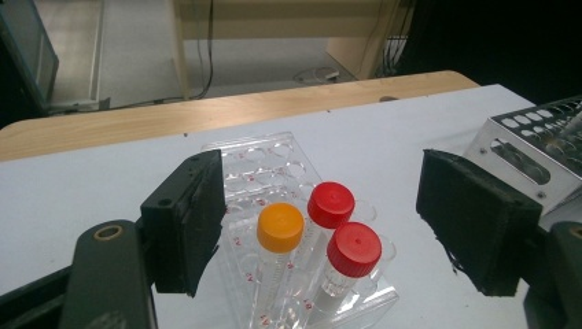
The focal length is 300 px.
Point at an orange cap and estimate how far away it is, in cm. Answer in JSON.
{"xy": [279, 226], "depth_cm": 13.0}
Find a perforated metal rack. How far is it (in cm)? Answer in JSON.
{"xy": [526, 145], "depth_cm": 29.9}
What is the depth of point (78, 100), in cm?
148.5
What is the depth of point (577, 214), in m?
0.339
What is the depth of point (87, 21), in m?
2.221
